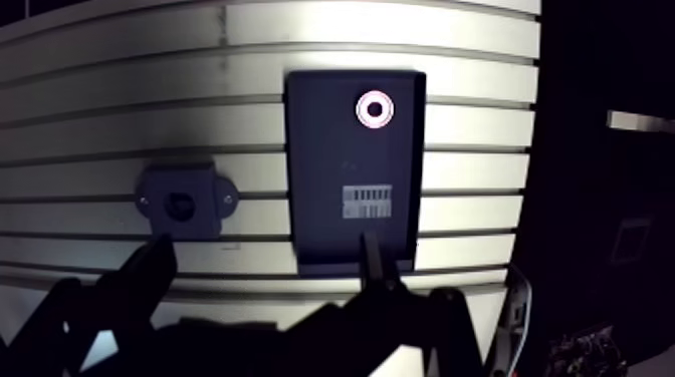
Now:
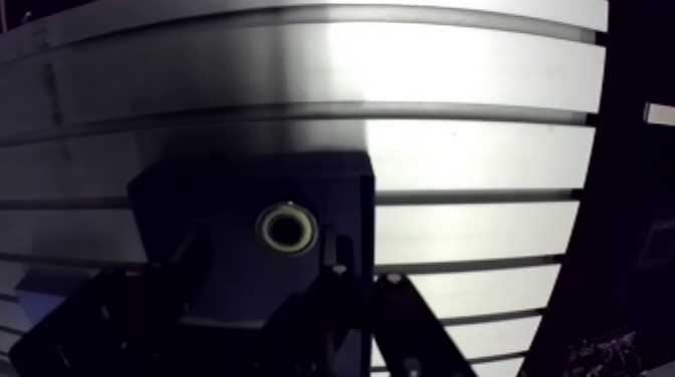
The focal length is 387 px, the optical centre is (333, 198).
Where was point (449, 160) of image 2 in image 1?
[456, 79]
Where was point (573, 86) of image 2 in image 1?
[521, 43]
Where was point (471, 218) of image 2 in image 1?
[470, 115]
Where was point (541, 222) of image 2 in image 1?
[511, 122]
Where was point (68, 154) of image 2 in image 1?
[224, 65]
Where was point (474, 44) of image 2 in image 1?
[467, 19]
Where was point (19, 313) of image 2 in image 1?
[118, 211]
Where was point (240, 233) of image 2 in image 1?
[340, 116]
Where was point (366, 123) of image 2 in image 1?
[414, 56]
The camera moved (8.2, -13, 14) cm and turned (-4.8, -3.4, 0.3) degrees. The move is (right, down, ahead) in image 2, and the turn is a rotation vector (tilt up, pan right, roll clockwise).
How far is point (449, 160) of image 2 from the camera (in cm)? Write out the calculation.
Same point in image 1: (456, 79)
Lens distortion: too large to triangulate
Depth ~ 20.3 cm
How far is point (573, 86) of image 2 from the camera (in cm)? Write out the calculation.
Same point in image 1: (521, 43)
Lens distortion: too large to triangulate
Depth ~ 18.1 cm
